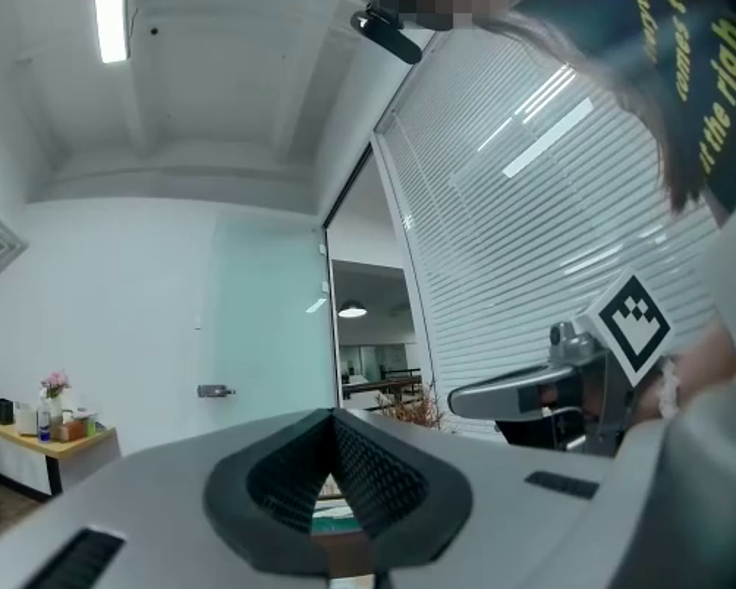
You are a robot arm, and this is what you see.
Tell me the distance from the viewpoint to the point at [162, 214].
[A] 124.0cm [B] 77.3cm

[A]

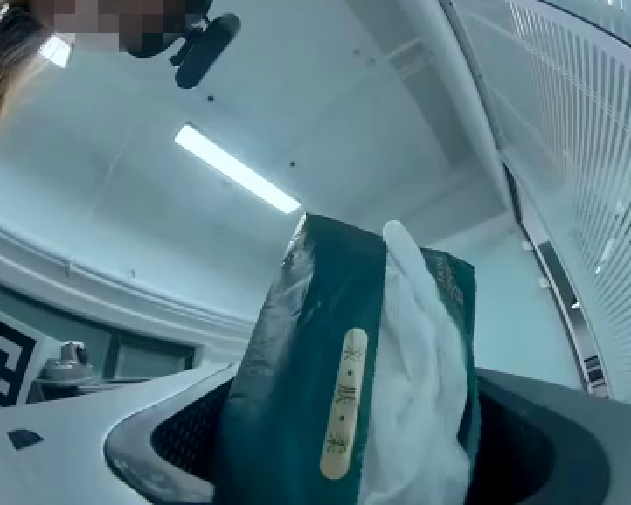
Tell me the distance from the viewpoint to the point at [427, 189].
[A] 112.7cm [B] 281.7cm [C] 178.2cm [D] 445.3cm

[B]

